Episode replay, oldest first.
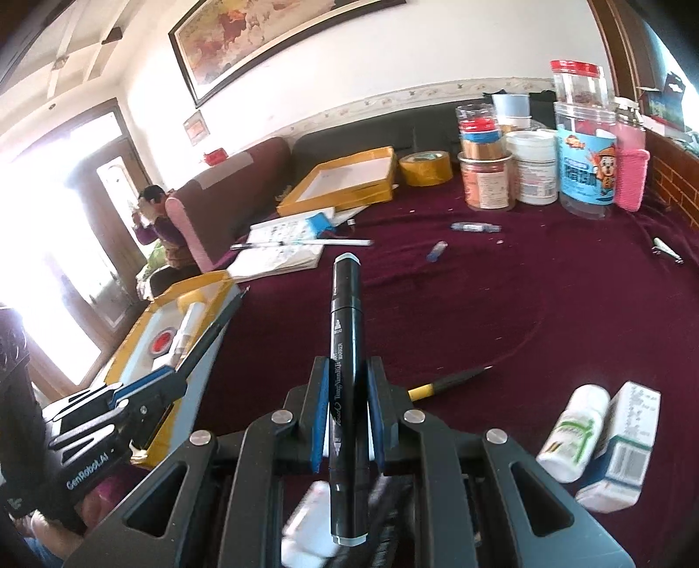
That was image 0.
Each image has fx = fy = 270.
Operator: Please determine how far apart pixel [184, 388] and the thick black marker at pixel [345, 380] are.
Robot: My estimate is 125 mm.
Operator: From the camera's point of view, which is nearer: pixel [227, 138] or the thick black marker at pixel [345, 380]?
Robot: Should be the thick black marker at pixel [345, 380].
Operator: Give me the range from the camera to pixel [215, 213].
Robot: 1298 mm, roughly.
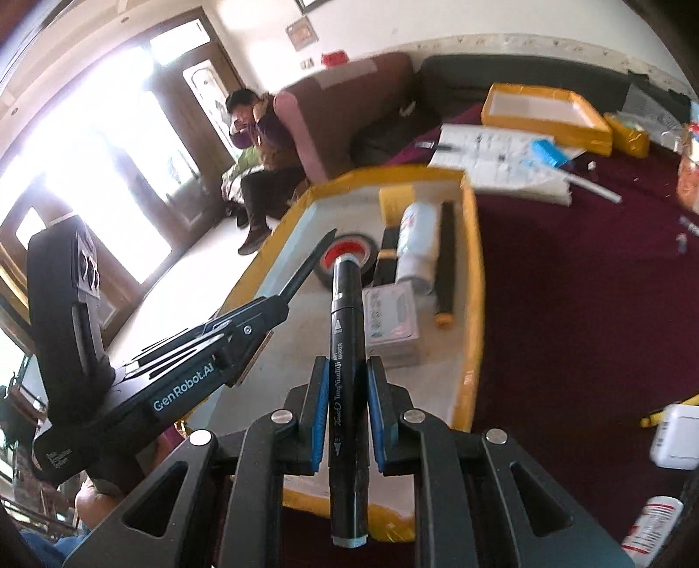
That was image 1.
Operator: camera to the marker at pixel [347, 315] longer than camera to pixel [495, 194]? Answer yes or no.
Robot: no
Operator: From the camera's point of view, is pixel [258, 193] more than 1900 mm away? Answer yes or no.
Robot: no
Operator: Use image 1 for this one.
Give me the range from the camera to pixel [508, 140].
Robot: About 302 mm.
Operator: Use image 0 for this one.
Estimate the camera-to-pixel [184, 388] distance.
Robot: Roughly 153 mm.
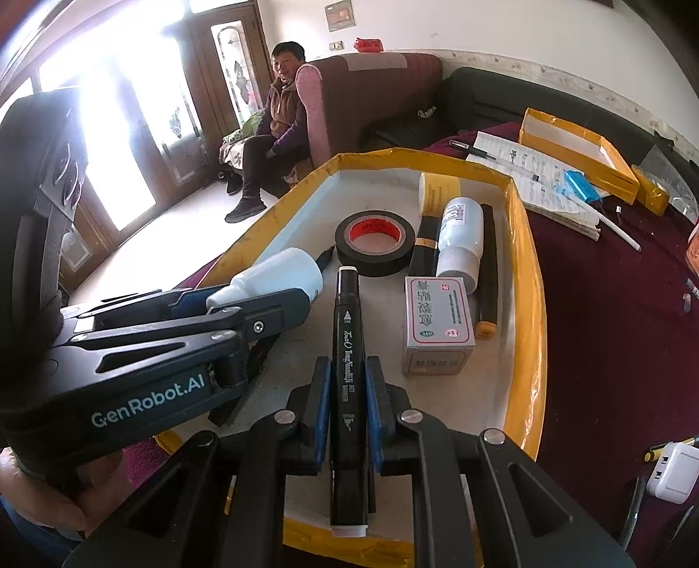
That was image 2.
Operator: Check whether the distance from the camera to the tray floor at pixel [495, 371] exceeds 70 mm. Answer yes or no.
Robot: yes
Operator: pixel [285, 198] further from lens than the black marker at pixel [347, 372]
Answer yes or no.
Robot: yes
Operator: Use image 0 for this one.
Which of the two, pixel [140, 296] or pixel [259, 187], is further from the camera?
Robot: Pixel [140, 296] lies farther out.
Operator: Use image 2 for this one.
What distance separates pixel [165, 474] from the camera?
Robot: Looks like 47 mm.
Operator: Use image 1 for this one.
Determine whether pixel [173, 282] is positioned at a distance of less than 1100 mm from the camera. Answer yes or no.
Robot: no
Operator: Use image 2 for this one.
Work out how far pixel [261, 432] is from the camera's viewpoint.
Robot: Around 70 mm.
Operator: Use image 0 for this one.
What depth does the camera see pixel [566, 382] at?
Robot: 144 mm or so.
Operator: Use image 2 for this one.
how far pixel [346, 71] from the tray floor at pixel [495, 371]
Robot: Roughly 1295 mm.
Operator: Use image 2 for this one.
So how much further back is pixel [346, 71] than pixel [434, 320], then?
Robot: It's 770 mm deeper.
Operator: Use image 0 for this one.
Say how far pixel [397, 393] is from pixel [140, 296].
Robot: That's roughly 3030 mm.
